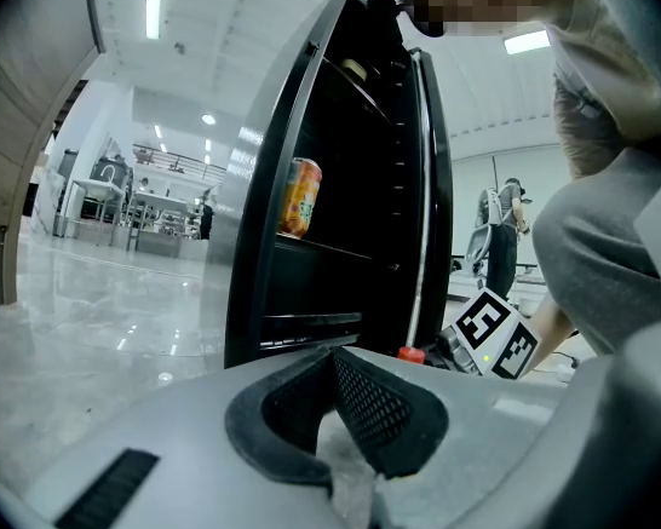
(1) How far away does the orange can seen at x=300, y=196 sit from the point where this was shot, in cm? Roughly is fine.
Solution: 23 centimetres.
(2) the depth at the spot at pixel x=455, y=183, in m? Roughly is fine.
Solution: 2.82 metres.
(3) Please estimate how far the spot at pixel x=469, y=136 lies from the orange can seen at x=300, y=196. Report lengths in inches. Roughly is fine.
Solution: 155 inches.
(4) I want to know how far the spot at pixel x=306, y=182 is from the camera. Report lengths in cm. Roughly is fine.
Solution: 23 centimetres.
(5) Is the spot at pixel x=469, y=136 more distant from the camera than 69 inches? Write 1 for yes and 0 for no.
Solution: 1
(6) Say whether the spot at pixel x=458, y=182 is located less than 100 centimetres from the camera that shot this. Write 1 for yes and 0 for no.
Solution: 0
